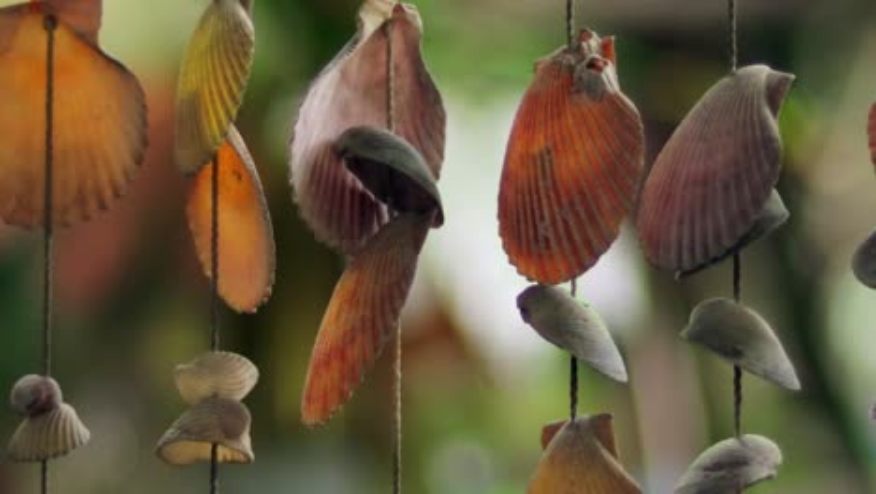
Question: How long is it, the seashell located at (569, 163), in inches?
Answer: 1.9 inches

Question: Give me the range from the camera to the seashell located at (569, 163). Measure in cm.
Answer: 39.5 centimetres

